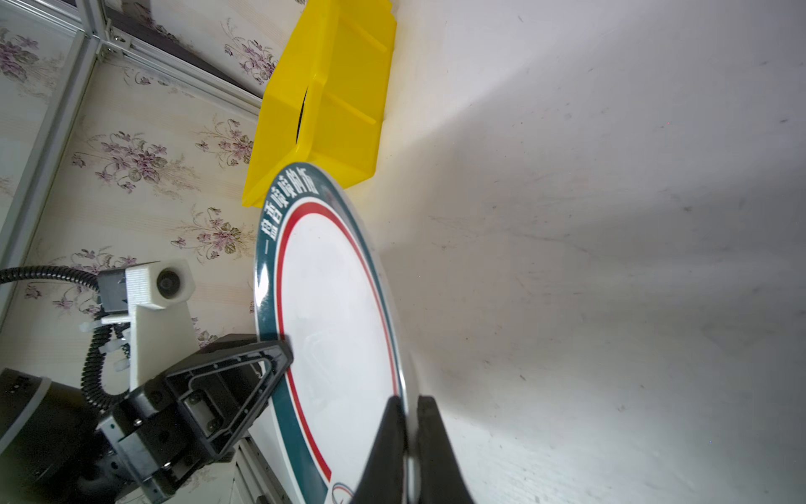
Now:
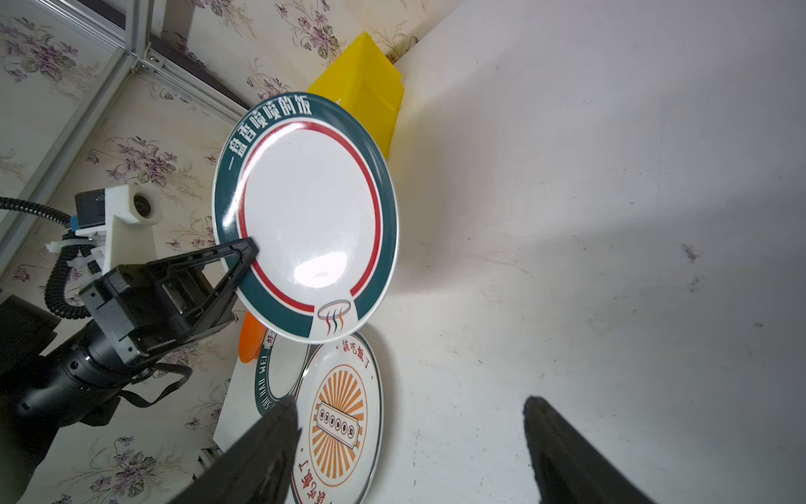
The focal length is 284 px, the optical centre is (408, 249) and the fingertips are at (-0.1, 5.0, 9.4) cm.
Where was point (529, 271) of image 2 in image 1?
[588, 249]
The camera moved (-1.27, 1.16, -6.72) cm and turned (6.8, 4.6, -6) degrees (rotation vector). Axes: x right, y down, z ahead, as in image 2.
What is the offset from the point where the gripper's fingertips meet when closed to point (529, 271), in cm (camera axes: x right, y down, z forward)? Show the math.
Same point in image 1: (588, 249)
Lens distortion: small
Corrected for the turn = (588, 249) rotated by (-6.8, -4.6, 6) degrees = (557, 299)
Parallax in x = 557 - 529 = 28 px
Pixels from centre = 557 - 408 = 149 px
Depth = (focal length × move right - pixels from centre × move ahead) / parallax = (284 × (-1.27) - 149 × (-6.72)) / 28 = (-360.68 - (-1001.28)) / 28 = 640.6 / 28 = 22.9 cm
Right of the camera ≈ 9.7 cm
Down from the camera ≈ 1.6 cm
Offset = (right, down, depth) - fingertips = (9.7, 1.6, 22.9) - (-0.1, 5.0, 9.4) = (9.8, -3.4, 13.5) cm
Would the fingertips close on that exact spot? no
